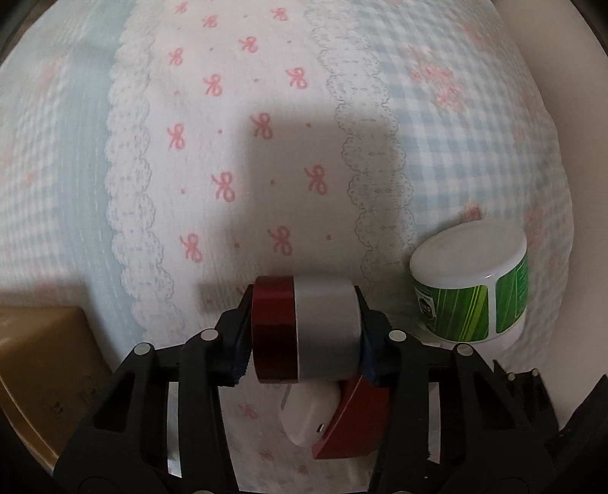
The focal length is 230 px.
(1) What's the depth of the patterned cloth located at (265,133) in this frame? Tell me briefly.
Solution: 9.9 cm from the camera.
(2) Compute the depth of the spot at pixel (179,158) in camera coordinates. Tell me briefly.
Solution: 9.4 cm or so.
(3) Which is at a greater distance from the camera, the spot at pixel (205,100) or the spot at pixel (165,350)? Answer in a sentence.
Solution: The spot at pixel (205,100) lies farther out.
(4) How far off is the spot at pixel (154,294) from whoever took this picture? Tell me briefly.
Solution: 10.2 cm or so.
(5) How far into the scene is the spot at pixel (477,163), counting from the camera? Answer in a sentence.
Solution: It's 11.3 cm away.
